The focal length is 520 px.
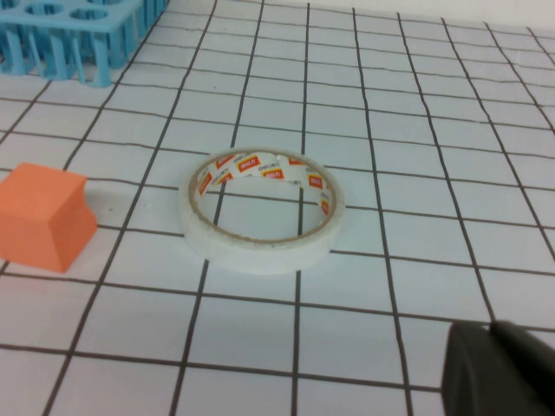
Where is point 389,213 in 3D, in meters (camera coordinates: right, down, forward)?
(0.072, 0.000, 0.316)

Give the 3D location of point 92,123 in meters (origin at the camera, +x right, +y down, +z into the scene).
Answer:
(-0.122, -0.062, 0.361)

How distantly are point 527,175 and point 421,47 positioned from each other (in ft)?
0.653

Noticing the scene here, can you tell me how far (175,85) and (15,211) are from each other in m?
0.201

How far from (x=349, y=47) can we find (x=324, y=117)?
0.429 feet

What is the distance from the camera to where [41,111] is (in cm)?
36.7

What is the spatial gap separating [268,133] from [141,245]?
13.6 centimetres

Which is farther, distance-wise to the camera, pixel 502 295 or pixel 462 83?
pixel 462 83

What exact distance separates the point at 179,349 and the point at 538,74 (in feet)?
1.379

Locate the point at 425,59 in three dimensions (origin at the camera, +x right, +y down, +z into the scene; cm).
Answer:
(14.2, -14.2, 48.4)

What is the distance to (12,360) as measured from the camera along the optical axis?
22.3cm

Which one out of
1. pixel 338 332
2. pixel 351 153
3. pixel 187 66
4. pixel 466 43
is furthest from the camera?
pixel 466 43

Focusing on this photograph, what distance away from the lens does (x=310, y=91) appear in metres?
0.421

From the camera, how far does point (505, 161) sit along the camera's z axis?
0.370 metres

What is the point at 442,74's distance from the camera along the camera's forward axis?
463 mm

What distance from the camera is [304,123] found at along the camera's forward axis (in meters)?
0.384

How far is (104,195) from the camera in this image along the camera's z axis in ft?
1.006

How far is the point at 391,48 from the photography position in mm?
494

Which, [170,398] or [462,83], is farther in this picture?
[462,83]

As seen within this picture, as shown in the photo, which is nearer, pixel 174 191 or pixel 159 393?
pixel 159 393

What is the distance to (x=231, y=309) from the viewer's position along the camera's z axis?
252mm

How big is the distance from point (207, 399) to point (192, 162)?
0.166 m

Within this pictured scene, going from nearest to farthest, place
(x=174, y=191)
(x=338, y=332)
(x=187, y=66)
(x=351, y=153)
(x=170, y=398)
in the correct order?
(x=170, y=398) → (x=338, y=332) → (x=174, y=191) → (x=351, y=153) → (x=187, y=66)
